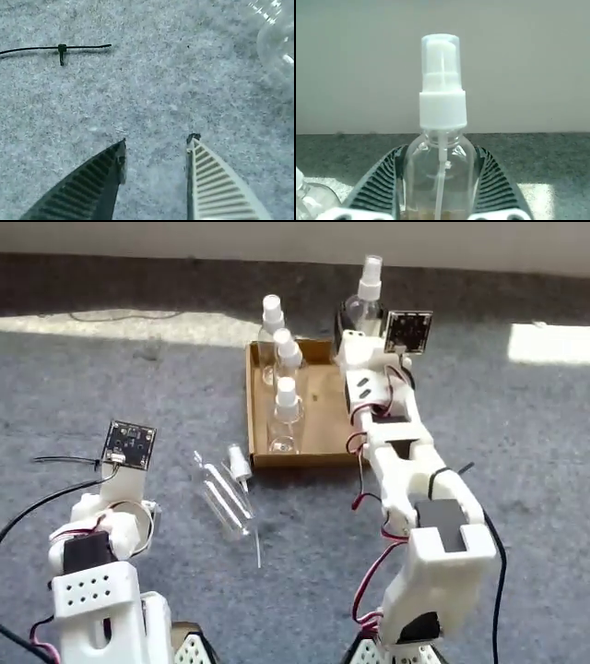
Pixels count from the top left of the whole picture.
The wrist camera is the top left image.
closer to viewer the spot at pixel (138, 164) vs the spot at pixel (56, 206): the spot at pixel (56, 206)
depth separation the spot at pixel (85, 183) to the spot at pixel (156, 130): 2.4 inches
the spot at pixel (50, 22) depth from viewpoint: 7.2 inches
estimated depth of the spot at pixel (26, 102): 7.3 inches
